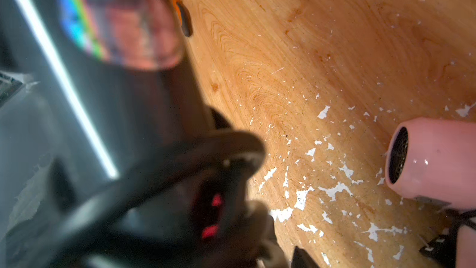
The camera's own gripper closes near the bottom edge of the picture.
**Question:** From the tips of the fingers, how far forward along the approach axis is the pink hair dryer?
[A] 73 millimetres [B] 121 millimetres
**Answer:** A

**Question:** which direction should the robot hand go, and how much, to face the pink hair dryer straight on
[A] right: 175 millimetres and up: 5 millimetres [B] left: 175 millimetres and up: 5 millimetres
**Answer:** A

